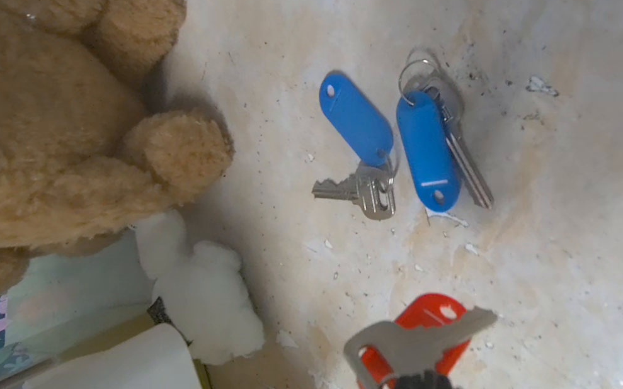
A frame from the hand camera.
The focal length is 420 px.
The distance separating the spot at pixel (331,316) and the teddy bear at pixel (2,118) is roughly 17.0 cm.
The distance from the camera to the teddy bear at pixel (2,118) is 21.1 cm.
The range from the camera to the spot at pixel (480,46) is 14.5 cm.
